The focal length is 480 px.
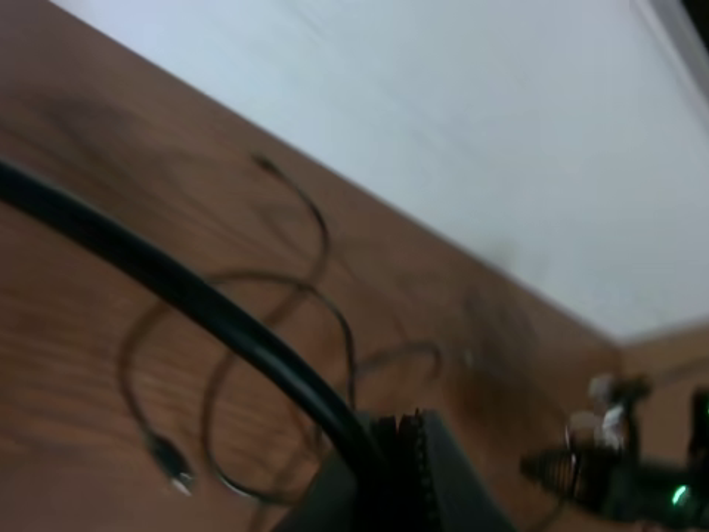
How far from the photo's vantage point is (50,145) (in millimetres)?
397

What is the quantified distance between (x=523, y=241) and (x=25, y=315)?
61.0 cm

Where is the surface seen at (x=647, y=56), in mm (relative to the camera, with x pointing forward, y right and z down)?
(427, 277, -197)

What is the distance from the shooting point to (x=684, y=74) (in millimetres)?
442

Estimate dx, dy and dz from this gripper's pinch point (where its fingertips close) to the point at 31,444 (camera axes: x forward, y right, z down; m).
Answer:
(0.231, -0.215, 0.081)

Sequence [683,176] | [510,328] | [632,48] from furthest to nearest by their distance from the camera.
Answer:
1. [510,328]
2. [683,176]
3. [632,48]

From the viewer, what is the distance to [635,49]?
42.2 centimetres

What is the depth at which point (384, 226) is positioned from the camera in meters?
0.636

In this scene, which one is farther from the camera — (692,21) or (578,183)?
(578,183)

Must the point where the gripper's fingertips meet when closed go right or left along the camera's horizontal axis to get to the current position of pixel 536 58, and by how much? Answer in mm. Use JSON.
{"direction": "right", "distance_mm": 165}

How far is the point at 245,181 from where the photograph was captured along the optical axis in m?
0.512

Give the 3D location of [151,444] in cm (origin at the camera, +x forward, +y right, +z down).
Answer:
(37.1, -15.1, 13.3)

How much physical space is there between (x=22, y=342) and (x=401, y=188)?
1.410 feet

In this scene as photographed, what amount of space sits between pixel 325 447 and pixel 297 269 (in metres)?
0.181

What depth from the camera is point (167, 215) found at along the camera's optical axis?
0.442m

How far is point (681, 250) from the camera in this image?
70.3cm

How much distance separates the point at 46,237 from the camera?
37.3 centimetres

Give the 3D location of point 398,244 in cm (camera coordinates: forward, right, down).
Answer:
(64.2, 6.0, -2.9)

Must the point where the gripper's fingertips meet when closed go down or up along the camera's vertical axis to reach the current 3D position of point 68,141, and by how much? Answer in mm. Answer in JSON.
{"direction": "up", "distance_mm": 135}

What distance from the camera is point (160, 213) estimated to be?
437 mm

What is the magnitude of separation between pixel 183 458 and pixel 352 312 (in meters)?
0.231

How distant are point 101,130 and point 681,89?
1.806 ft

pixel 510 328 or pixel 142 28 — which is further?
pixel 510 328

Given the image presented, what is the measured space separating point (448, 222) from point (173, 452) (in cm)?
45.9

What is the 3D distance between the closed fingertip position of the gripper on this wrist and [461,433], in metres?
0.552

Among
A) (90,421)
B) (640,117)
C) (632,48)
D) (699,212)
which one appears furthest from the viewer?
(699,212)

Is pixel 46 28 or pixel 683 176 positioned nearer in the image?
pixel 46 28
